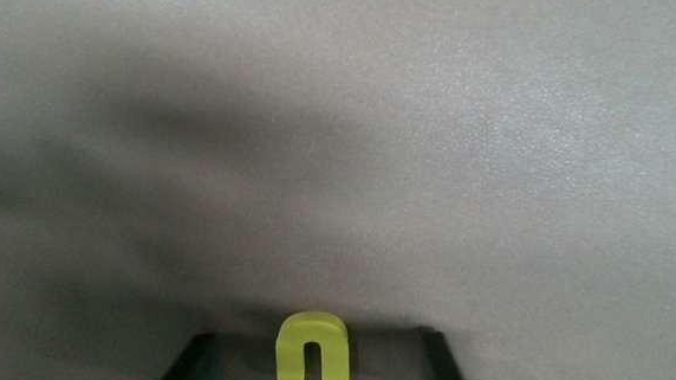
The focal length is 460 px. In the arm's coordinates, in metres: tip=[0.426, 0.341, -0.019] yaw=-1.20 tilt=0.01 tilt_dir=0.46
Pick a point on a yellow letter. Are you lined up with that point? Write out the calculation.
Yellow letter: at (325, 329)
Spot straight below the gripper: (319, 347)
Gap right in the picture ≈ 0.004 m
Gap up in the picture ≈ 0.016 m
Picture right, in the arm's axes = (cos(yaw), sin(yaw)) = (cos(-1.20), sin(-1.20)) = (0.362, -0.932)
Picture up, in the arm's axes = (-sin(yaw), cos(yaw)) = (0.932, 0.362)
Move = gap right × picture right + gap up × picture up = 0.004 × (0.362, -0.932) + 0.016 × (0.932, 0.362) = (0.016, 0.002) m
Goal = tip + move = (0.426, 0.341) + (0.016, 0.002) = (0.442, 0.343) m
Distance to move = √(0.016² + 0.002²) = 0.016 m
Lined up (within 0.02 m)? 0.016 < 0.02, so yes
